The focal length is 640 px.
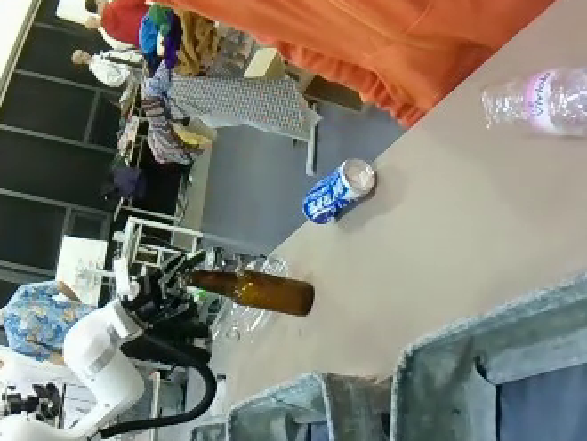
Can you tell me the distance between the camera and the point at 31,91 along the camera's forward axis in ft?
21.418

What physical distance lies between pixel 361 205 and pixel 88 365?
62.4 centimetres

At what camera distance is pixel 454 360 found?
520mm

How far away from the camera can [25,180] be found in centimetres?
627.8

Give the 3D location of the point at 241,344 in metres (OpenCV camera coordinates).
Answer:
(-0.103, 0.239, 1.225)

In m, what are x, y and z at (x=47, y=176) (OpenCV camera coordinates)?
(-2.575, -0.499, 6.384)

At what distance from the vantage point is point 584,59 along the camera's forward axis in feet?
1.656

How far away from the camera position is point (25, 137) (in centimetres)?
638.7

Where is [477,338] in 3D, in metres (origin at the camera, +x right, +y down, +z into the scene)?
(0.145, 0.092, 0.484)

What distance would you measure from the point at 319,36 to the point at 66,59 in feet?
22.299

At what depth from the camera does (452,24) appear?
2.044 ft

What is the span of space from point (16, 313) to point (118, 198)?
2.530 metres

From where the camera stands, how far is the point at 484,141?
0.623 m

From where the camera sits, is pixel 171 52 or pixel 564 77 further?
pixel 171 52

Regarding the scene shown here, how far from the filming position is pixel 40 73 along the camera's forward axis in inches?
260.34

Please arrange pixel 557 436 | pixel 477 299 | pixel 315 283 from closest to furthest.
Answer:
pixel 557 436 → pixel 477 299 → pixel 315 283

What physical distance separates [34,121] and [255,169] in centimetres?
321.0

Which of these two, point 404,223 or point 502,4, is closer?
point 502,4

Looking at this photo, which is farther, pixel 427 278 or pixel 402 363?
pixel 427 278

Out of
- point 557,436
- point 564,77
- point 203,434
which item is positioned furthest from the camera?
point 203,434

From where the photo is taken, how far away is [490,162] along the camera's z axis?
60.6cm

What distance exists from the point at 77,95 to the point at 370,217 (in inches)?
258.25

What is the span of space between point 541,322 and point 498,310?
0.133 ft
